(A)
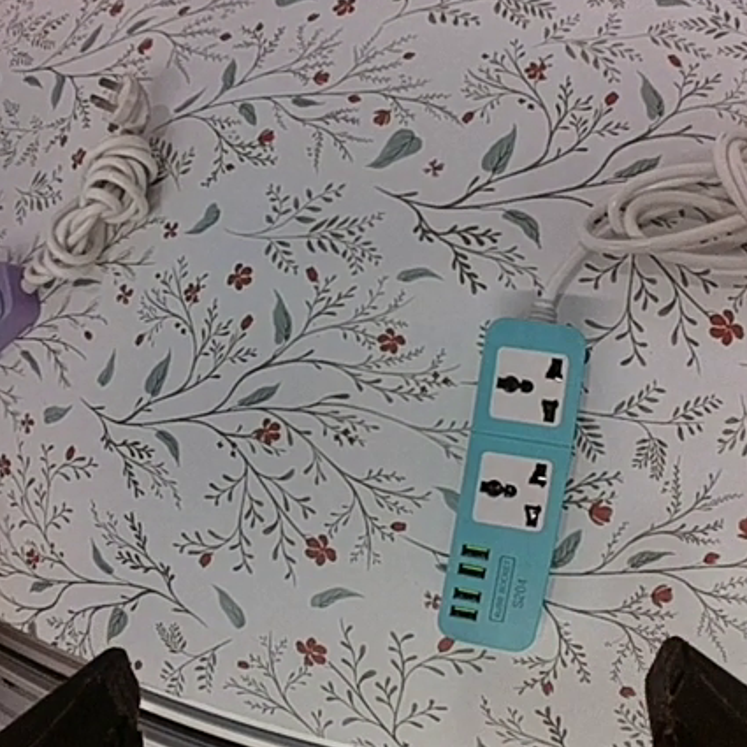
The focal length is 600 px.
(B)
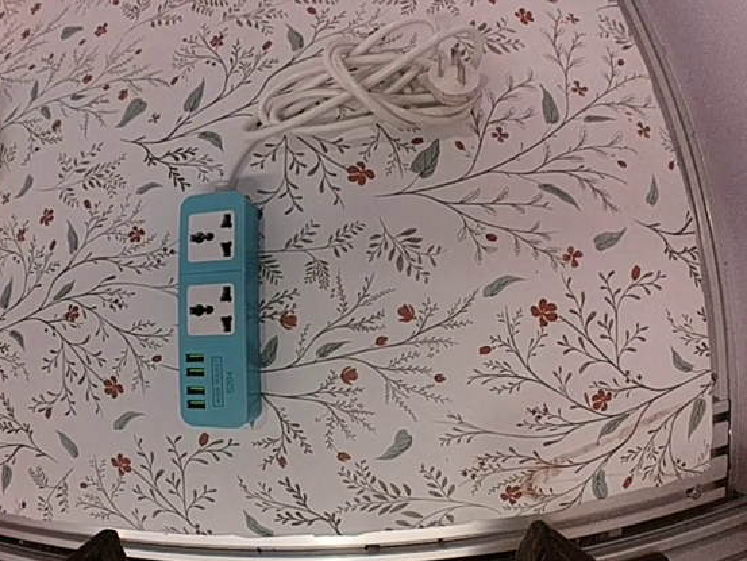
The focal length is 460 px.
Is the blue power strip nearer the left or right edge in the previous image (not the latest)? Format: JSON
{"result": "right"}
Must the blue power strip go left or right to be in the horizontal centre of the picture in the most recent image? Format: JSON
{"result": "right"}
